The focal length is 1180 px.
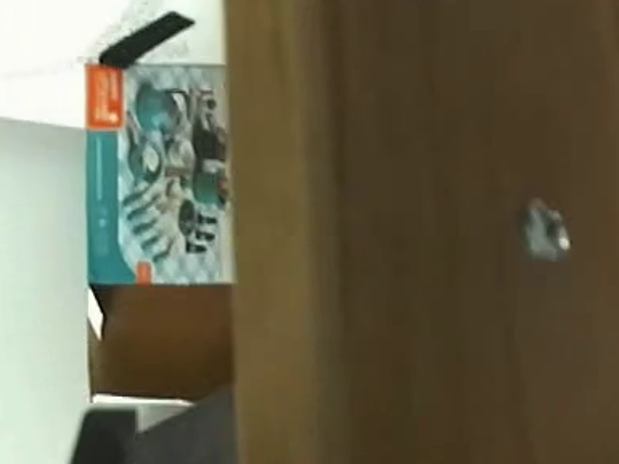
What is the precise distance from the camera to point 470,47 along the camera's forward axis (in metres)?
0.17

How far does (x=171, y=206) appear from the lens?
1.41 m

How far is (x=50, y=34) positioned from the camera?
1.41 meters

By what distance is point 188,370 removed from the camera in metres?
1.45

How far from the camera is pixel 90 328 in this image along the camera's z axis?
1411 mm

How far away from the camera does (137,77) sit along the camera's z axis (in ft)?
4.85

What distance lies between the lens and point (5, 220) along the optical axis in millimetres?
1568

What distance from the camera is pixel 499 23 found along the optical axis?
17.0cm
